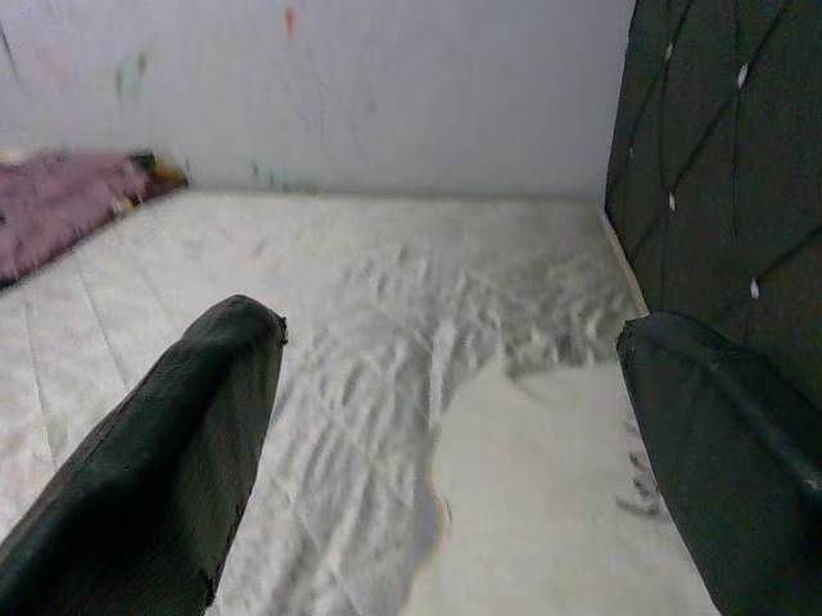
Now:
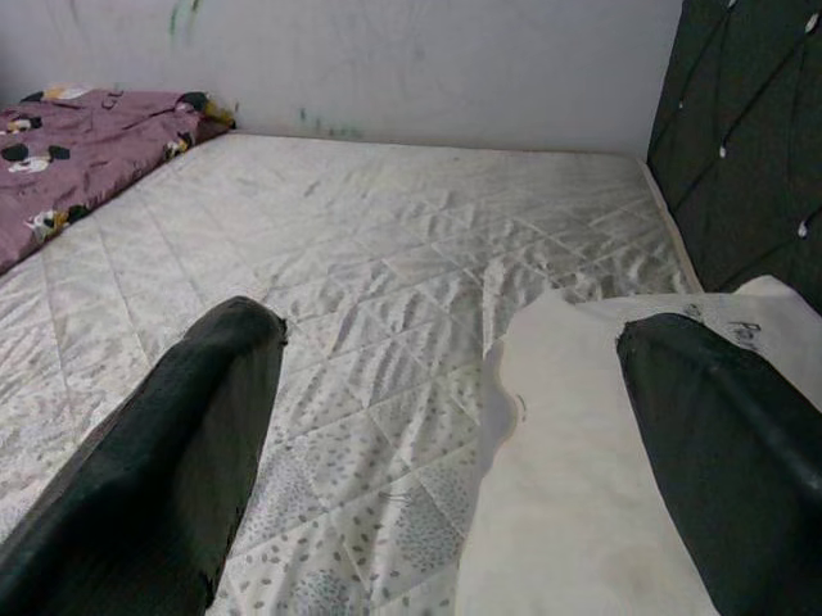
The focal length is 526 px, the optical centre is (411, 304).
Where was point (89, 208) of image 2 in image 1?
[17, 277]
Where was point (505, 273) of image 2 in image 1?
[456, 335]
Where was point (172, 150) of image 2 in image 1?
[116, 211]
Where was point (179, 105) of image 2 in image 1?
[126, 164]
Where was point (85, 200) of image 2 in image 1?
[13, 270]
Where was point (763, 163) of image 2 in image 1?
[710, 217]
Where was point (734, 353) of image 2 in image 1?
on the gripper
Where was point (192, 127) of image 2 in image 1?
[139, 186]
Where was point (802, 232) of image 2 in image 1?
[754, 291]
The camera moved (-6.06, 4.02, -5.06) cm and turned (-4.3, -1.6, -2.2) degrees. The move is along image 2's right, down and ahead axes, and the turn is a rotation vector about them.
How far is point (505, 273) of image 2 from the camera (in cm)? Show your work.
Same point in image 1: (456, 335)
Lens distortion: small
With the camera's turn undone = (456, 335) rotated by (4.3, 1.6, 2.2) degrees = (470, 298)
Shift in x = 470 - 505 = -35 px
Pixels from centre = 470 - 411 = 59 px
Depth = (focal length * move right - pixels from centre * move ahead) / shift = (526 * (-6.06) - 59 * (-5.06)) / (-35) = (-3187.56 - (-298.54)) / (-35) = -2889.02 / (-35) = 82.5 cm
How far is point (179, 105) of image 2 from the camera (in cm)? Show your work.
Same point in image 1: (126, 164)
Lens distortion: small
With the camera's turn undone = (126, 164) rotated by (4.3, 1.6, 2.2) degrees = (145, 112)
Shift in x = 145 - 179 = -34 px
Pixels from centre = 145 - 411 = -266 px
Depth = (focal length * move right - pixels from centre * move ahead) / shift = (526 * (-6.06) - (-266) * (-5.06)) / (-34) = (-3187.56 - 1345.96) / (-34) = -4533.52 / (-34) = 133.3 cm
